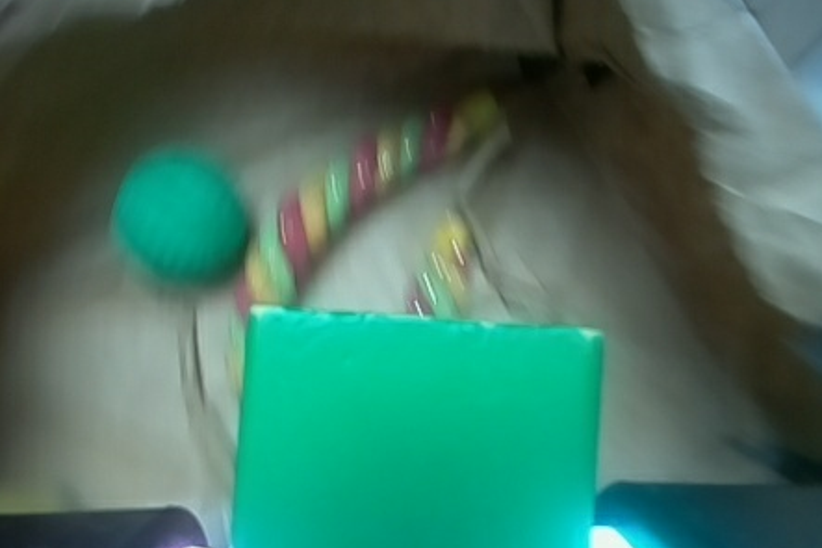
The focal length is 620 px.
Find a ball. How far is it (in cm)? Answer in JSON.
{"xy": [180, 220], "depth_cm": 19.9}
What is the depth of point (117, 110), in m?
0.20
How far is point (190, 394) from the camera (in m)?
0.21
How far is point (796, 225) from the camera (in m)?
0.11
